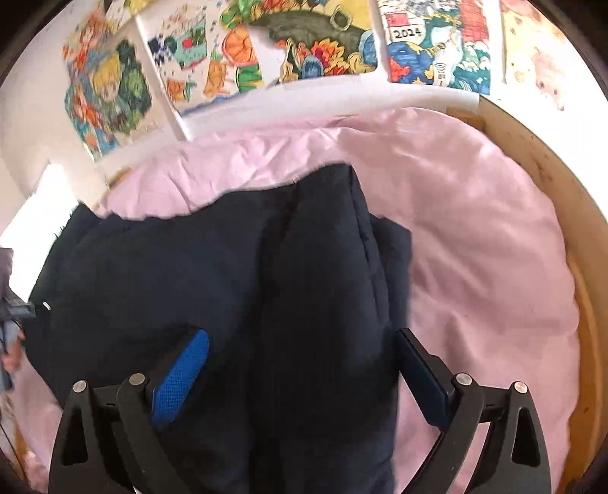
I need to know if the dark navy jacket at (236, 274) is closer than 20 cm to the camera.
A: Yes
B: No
A

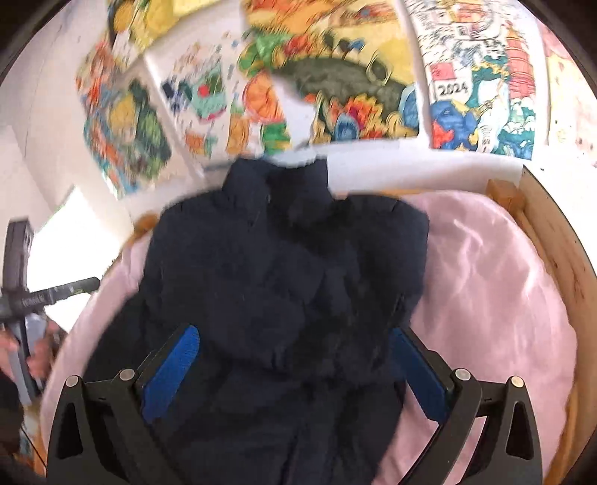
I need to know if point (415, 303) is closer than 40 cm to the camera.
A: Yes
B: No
A

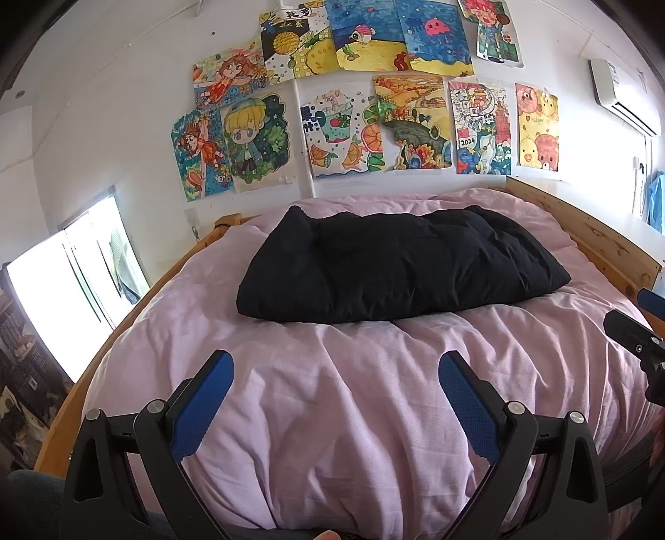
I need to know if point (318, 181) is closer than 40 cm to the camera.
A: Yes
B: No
B

